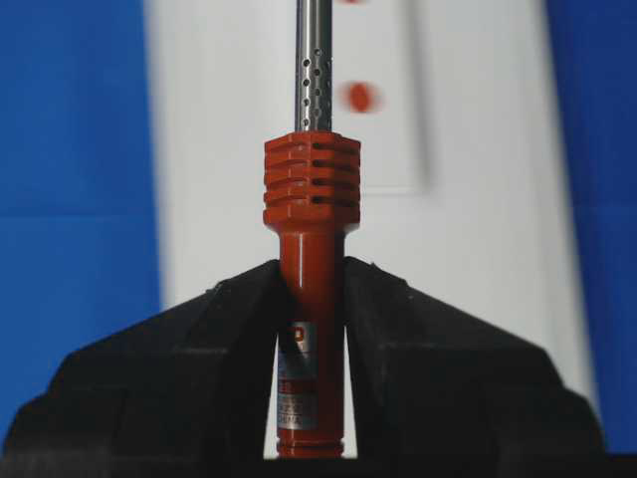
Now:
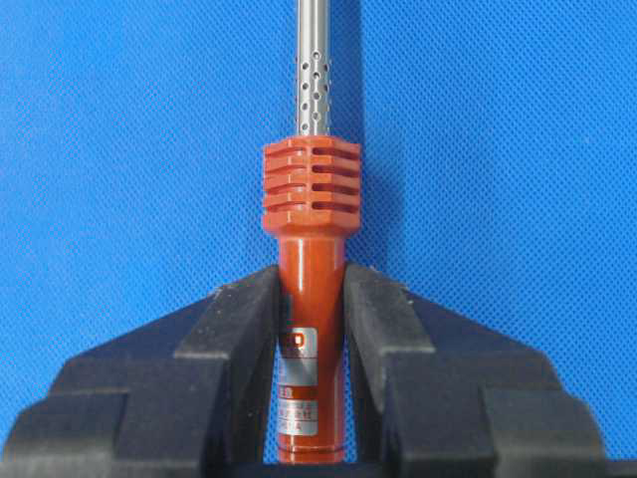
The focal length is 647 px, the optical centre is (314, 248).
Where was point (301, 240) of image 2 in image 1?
moved
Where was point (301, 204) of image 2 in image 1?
moved
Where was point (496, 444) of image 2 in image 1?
on the gripper
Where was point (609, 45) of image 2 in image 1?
out of view
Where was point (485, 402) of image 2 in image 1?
on the gripper
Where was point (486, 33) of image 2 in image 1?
out of view
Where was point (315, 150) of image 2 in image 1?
moved
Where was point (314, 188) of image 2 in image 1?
moved
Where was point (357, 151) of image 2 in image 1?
moved
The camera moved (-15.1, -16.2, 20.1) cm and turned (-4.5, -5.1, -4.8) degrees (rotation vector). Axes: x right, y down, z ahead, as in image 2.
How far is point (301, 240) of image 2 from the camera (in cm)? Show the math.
Match in image 1: it moved, so can't triangulate
Depth ≈ 15.2 cm
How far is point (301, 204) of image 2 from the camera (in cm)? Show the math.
Match in image 1: it moved, so can't triangulate
Depth ≈ 15.1 cm
